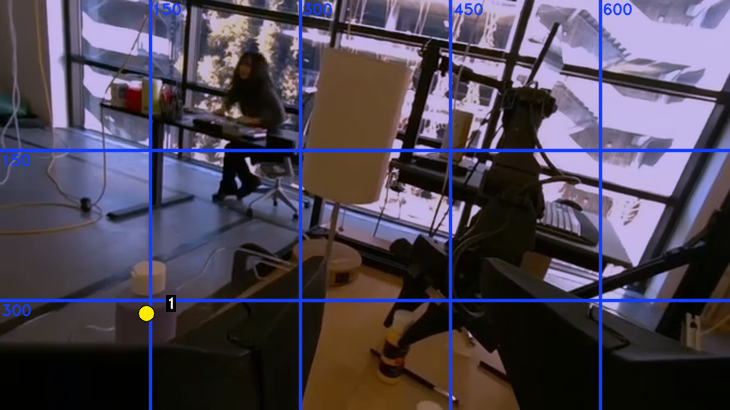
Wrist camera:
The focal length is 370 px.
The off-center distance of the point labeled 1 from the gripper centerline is 20.6 cm to the left.
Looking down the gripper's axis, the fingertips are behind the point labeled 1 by 17.3 cm.
